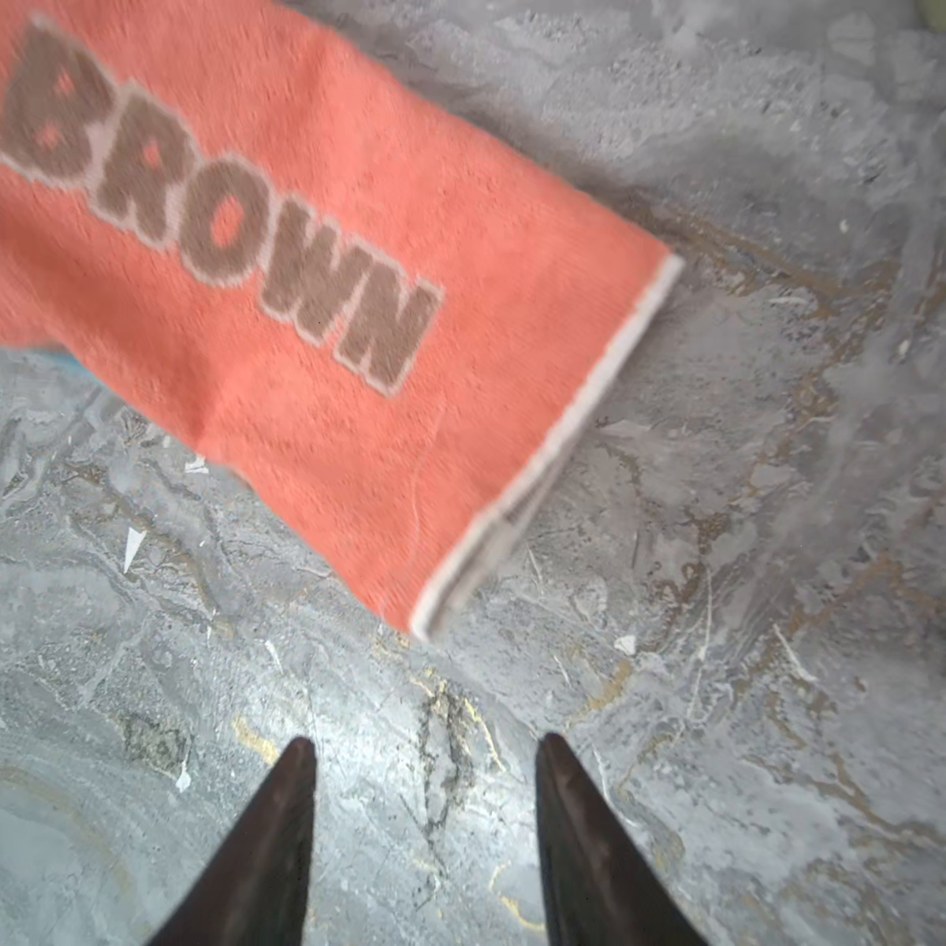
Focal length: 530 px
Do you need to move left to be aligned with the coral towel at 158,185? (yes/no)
yes
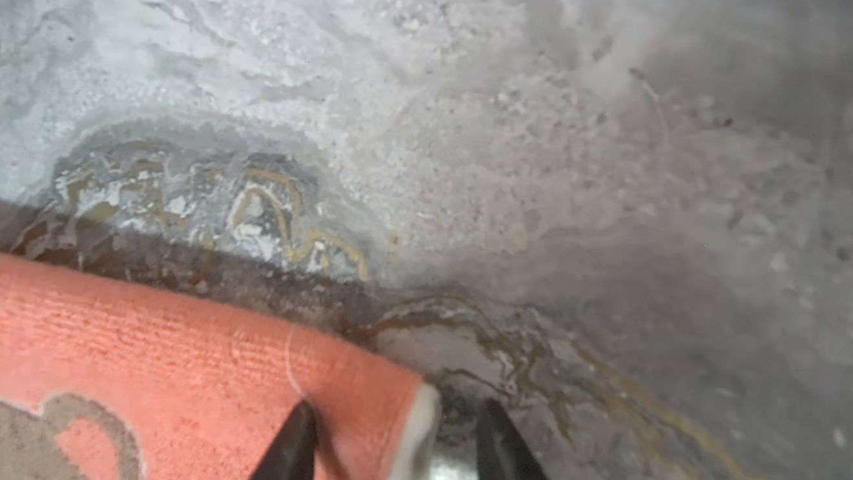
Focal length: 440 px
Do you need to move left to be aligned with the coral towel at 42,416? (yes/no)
yes
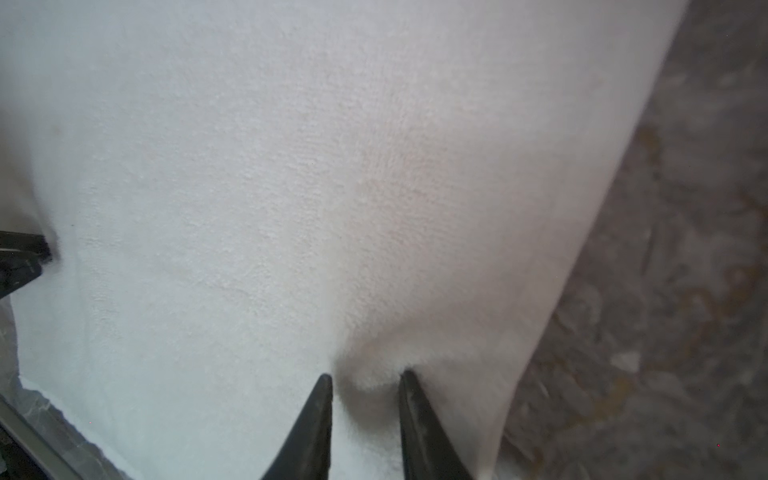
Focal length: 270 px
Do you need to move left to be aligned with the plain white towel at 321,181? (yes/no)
yes
